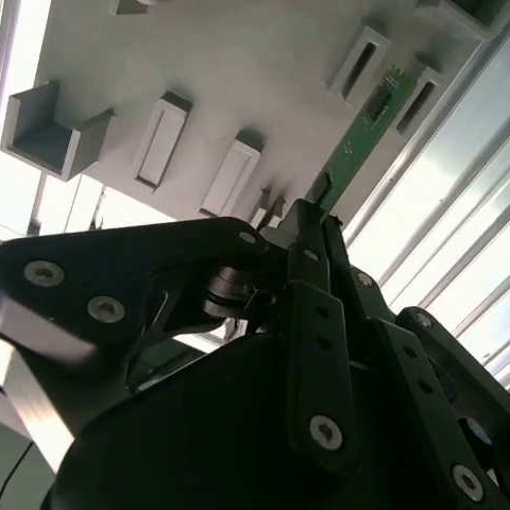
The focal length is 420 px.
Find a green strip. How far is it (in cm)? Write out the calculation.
Position in the image: (393, 90)
Edge pixels: (316, 204), (404, 74)
Span in pixels = √((404 - 316)² + (204 - 74)²) = 157 px
Physical span ≈ 5.7 cm
Depth = focal length · physical span / span in pixels = 420 · 5.7 / 157 = 15.2 cm
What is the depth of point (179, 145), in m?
0.256
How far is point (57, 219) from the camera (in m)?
0.299
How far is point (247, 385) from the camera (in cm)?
7.6
